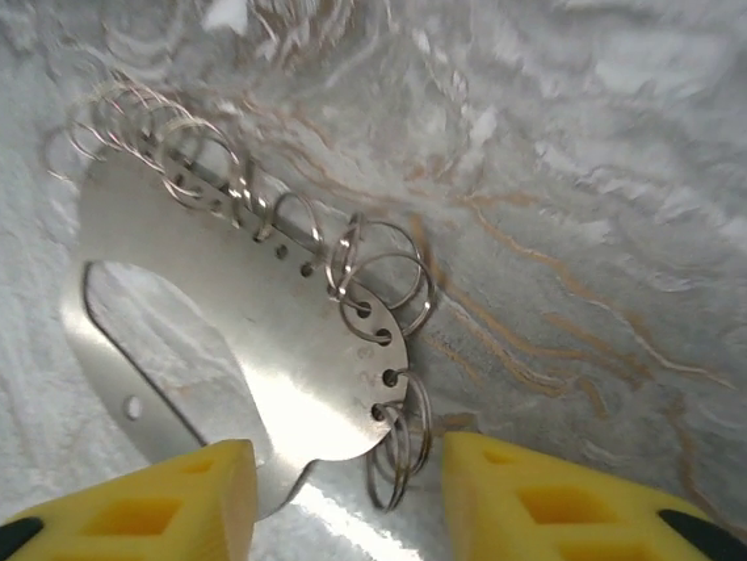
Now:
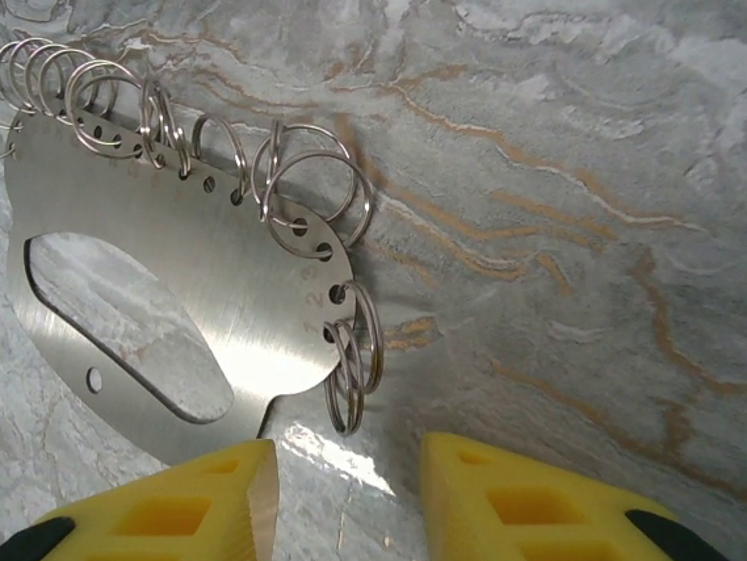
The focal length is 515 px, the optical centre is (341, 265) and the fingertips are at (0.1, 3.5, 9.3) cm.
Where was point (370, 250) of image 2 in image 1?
[425, 342]
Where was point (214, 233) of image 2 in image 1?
[279, 297]
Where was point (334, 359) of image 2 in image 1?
[377, 436]
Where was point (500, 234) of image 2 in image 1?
[548, 353]
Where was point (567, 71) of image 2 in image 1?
[628, 223]
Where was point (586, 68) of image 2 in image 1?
[644, 225]
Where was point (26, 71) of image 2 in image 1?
[122, 112]
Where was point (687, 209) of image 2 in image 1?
[720, 366]
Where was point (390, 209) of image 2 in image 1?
[449, 309]
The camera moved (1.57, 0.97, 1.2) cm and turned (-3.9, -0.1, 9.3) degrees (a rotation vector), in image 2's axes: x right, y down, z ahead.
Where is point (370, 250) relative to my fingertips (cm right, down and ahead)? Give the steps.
Match in image 1: (425, 342)
Lens distortion: small
Corrected for the turn = (425, 342) rotated by (3.9, 0.1, -9.3) degrees = (434, 292)
Disparity in x = 434 - 370 = 64 px
Pixels from centre = 434 - 341 = 93 px
Depth = (focal length * move right - pixels from centre * move ahead) / disparity = (515 * 1.57 - 93 * 1.2) / 64 = (808.55 - 111.6) / 64 = 696.95 / 64 = 10.9 cm
Right of the camera = (x - centre x) * depth / focal length = (370 - 341) * 10.9 / 515 = 0.6 cm
Down from the camera = (y - centre y) * depth / focal length = (250 - 265) * 10.9 / 515 = -0.3 cm
Offset = (right, down, depth) - fingertips = (0.6, -0.3, 10.9) - (0.1, 3.5, 9.3) = (0.5, -3.8, 1.6) cm
If I closed now, would that point be between the fingertips? no
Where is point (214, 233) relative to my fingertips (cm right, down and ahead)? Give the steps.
Match in image 1: (279, 297)
Lens distortion: small
Corrected for the turn = (279, 297) rotated by (3.9, 0.1, -9.3) degrees = (283, 272)
Disparity in x = 283 - 214 = 69 px
Pixels from centre = 283 - 341 = -58 px
Depth = (focal length * move right - pixels from centre * move ahead) / disparity = (515 * 1.57 - (-58) * 1.2) / 69 = (808.55 - (-69.6)) / 69 = 878.15 / 69 = 12.7 cm
Right of the camera = (x - centre x) * depth / focal length = (214 - 341) * 12.7 / 515 = -3.1 cm
Down from the camera = (y - centre y) * depth / focal length = (233 - 265) * 12.7 / 515 = -0.8 cm
Offset = (right, down, depth) - fingertips = (-3.1, -0.8, 12.7) - (0.1, 3.5, 9.3) = (-3.2, -4.3, 3.4) cm
If I closed now, would that point be between the fingertips? no
